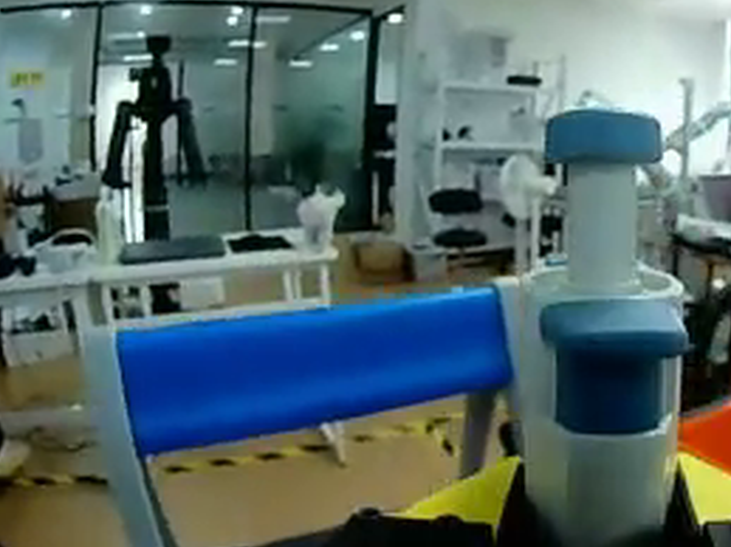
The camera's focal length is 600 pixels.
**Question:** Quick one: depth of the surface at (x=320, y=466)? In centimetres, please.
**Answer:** ~206.5 cm

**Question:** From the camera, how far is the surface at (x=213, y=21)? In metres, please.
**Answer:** ~5.417 m

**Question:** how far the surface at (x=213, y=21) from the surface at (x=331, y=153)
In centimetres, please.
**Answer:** ~184.8 cm

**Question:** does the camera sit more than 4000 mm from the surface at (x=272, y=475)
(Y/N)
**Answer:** N

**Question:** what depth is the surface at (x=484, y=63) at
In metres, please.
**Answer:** ~4.679 m

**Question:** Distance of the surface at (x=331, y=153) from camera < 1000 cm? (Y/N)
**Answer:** Y

